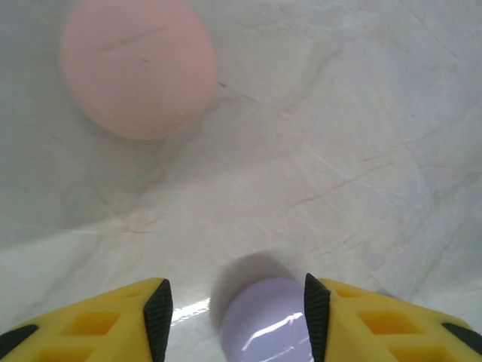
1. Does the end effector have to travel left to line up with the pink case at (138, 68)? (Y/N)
Y
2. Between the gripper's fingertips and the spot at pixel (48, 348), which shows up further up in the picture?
In the picture, the gripper's fingertips appear further up.
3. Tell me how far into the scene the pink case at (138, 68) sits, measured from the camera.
Looks like 109 millimetres.
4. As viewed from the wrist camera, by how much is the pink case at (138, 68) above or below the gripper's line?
That's 62 millimetres up, gripper frame.
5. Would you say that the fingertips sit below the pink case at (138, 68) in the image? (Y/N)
Y.
